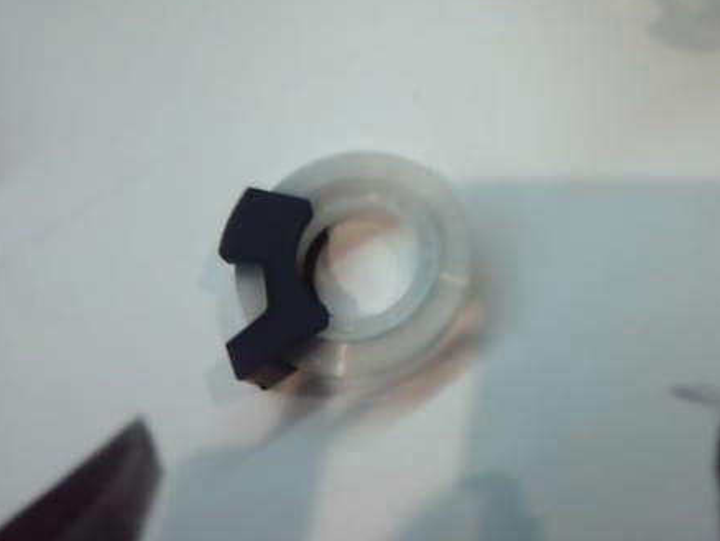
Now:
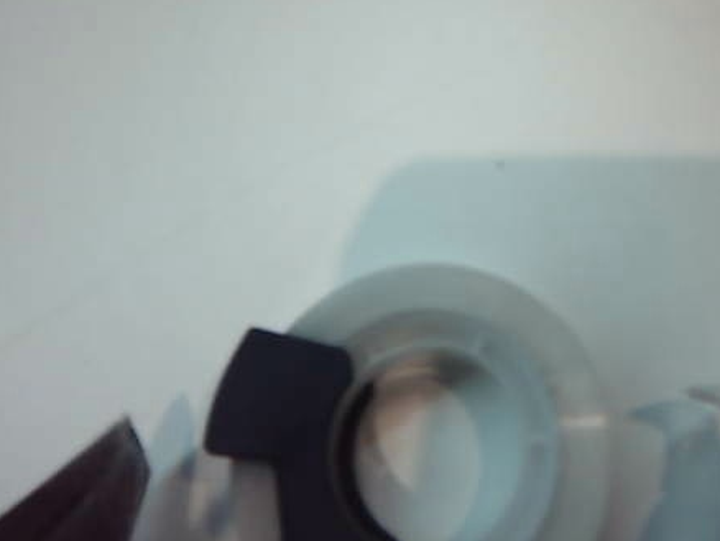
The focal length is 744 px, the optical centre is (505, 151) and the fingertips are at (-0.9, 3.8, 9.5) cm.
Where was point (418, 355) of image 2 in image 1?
[355, 207]
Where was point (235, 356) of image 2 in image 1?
[238, 204]
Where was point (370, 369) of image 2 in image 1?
[324, 215]
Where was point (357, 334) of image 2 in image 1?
[316, 191]
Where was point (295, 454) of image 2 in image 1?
[275, 258]
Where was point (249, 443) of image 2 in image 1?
[247, 251]
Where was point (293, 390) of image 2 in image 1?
[275, 222]
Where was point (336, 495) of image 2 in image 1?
[302, 282]
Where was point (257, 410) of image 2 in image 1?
[252, 233]
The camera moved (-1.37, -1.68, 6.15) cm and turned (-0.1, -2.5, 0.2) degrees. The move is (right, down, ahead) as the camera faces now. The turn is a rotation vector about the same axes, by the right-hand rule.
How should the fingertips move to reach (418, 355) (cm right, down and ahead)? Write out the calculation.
Same point in image 1: (355, 207)
Lens distortion: small
Without the rotation = (355, 207) rotated by (0.1, 2.5, -0.2) degrees = (389, 206)
Parallax in y = 206 - 355 = -149 px
Pixels from centre = 206 - 151 = 55 px
Depth = (focal length × move down - pixels from centre × move ahead) / parallax = (744 × (-1.68) - 55 × 6.15) / (-149) = (-1249.92 - 338.25) / (-149) = -1588.17 / (-149) = 10.7 cm
Right of the camera = (x - centre x) × depth / focal length = (418 - 505) × 10.7 / 744 = -1.3 cm
Down from the camera = (y - centre y) × depth / focal length = (355 - 151) × 10.7 / 744 = 2.9 cm
From the fingertips = (right, down, depth) - fingertips = (-1.3, 2.9, 10.7) - (-0.9, 3.8, 9.5) = (-0.4, -0.9, 1.2) cm
Is that point where the fingertips would close? maybe
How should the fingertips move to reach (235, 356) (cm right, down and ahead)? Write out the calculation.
Same point in image 1: (238, 204)
Lens distortion: small
Without the rotation = (238, 204) rotated by (0.1, 2.5, -0.2) degrees = (274, 203)
Parallax in y = 203 - 356 = -153 px
Pixels from centre = 203 - 151 = 52 px
Depth = (focal length × move down - pixels from centre × move ahead) / parallax = (744 × (-1.68) - 52 × 6.15) / (-153) = (-1249.92 - 319.8) / (-153) = -1569.72 / (-153) = 10.3 cm
Right of the camera = (x - centre x) × depth / focal length = (235 - 505) × 10.3 / 744 = -3.7 cm
Down from the camera = (y - centre y) × depth / focal length = (356 - 151) × 10.3 / 744 = 2.8 cm
From the fingertips = (right, down, depth) - fingertips = (-3.7, 2.8, 10.3) - (-0.9, 3.8, 9.5) = (-2.8, -1.0, 0.8) cm
Is that point where the fingertips would close? maybe
